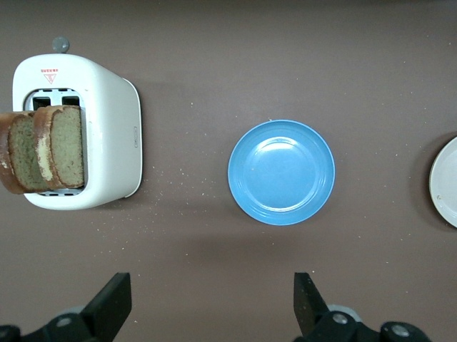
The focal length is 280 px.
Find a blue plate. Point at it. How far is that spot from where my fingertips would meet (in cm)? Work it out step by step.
Where the fingertips would meet: pixel (213, 278), depth ~ 16.4 cm
Blue plate: pixel (281, 164), depth ~ 53.1 cm
Ahead = object depth - fingertip depth = 53.1 - 16.4 = 36.7 cm
Right of the fingertips ~ 10.8 cm
Down from the fingertips ~ -8.2 cm
Total distance = sqrt(ahead**2 + right**2 + down**2) = sqrt(36.7**2 + 10.8**2 + (-8.2)**2) = 39.1 cm
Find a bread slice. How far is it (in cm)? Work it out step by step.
Pixel: (56, 122)
Edges: (56, 106), (61, 188)
Span in the image = sqrt((61 - 56)**2 + (188 - 106)**2) = 82 px
Physical span ~ 9.8 cm
Distance = focal length * physical span / span in the image = 280 * 9.8 / 82 = 33.5 cm
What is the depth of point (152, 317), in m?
0.573
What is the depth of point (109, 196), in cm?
42.3
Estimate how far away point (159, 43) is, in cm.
52.4
